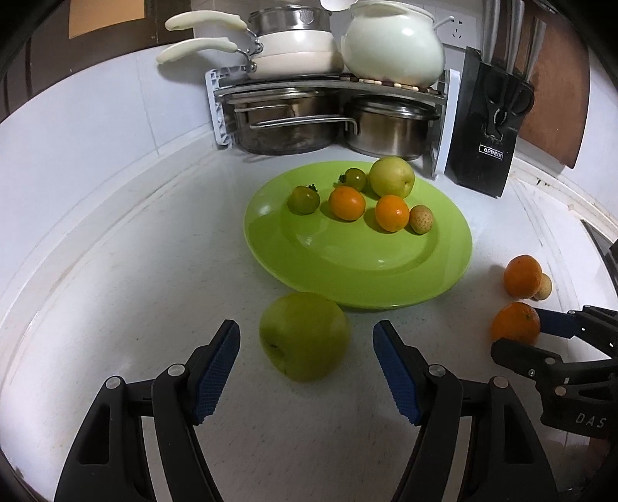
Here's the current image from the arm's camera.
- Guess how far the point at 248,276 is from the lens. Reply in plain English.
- It's 191mm away.
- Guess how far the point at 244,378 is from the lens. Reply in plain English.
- It's 133mm away.
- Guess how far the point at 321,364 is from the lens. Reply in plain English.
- It's 110mm away.
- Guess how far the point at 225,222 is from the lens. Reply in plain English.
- It's 246mm away.
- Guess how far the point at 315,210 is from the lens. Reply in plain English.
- It's 240mm away.
